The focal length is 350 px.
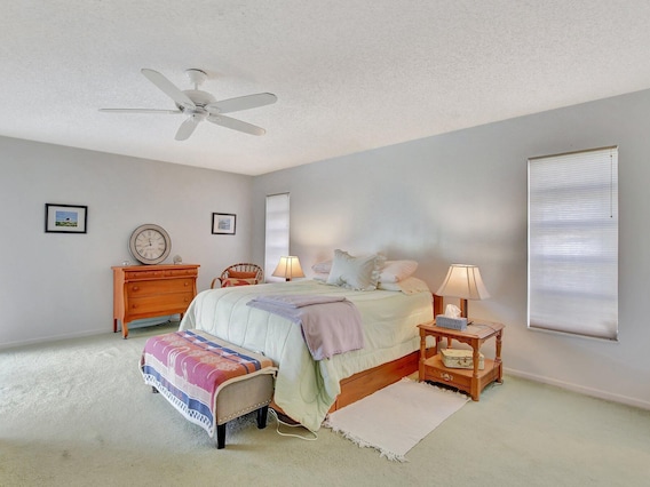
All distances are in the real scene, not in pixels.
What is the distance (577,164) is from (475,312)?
162 centimetres

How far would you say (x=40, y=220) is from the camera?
4.11m

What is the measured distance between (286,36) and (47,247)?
4111 millimetres

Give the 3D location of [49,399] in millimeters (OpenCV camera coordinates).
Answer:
(-2180, 1235, 2636)

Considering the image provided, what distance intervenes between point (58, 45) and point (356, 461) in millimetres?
3061

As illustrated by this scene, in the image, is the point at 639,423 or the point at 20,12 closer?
the point at 20,12

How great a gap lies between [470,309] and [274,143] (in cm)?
291

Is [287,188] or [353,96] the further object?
[287,188]

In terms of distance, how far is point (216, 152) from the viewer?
4.62 meters

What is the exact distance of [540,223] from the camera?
3.23 meters

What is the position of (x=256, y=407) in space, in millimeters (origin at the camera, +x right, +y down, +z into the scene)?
(-450, 1077, 2246)

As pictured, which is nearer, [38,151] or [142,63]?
[142,63]

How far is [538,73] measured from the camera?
2.51 metres

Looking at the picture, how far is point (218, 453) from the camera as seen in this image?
204cm

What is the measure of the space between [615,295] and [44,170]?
19.9 feet

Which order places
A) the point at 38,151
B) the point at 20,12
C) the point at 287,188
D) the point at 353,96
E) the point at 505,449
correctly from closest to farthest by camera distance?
the point at 20,12
the point at 505,449
the point at 353,96
the point at 38,151
the point at 287,188

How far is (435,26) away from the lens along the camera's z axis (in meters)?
1.94

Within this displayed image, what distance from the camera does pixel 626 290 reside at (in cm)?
284

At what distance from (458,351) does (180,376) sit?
2371mm

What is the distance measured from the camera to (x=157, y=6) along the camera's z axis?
1710 mm

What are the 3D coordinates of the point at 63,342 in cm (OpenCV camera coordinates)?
(-321, 121, 410)

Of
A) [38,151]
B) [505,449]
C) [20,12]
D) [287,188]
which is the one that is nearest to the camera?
[20,12]

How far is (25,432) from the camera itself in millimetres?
2173
